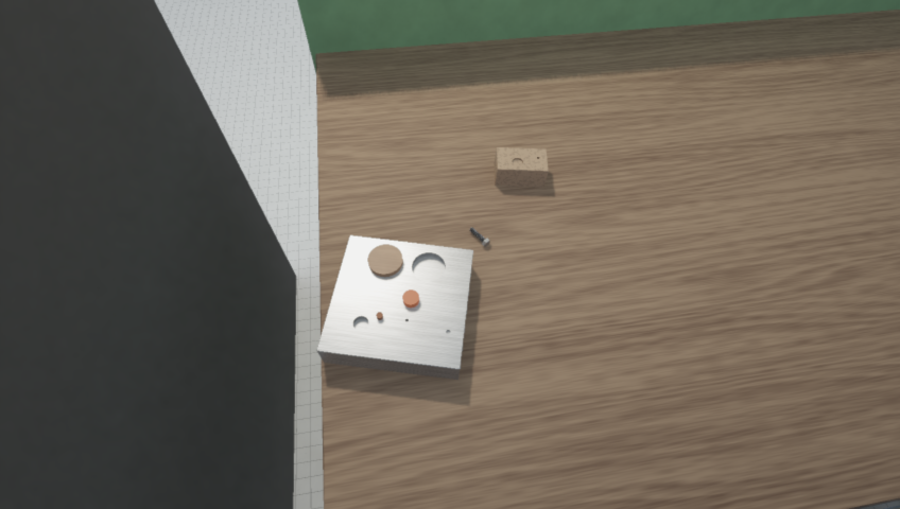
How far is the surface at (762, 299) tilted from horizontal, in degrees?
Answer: 0 deg
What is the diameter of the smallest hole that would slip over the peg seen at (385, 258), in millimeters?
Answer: 49 mm
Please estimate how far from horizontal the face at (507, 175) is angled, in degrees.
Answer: 89 deg
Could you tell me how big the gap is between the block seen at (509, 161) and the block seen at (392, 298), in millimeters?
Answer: 165 mm
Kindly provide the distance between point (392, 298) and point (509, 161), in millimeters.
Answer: 309 mm
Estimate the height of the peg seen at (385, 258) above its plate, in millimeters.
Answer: 8 mm
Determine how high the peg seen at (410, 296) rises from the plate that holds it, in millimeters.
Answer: 9 mm
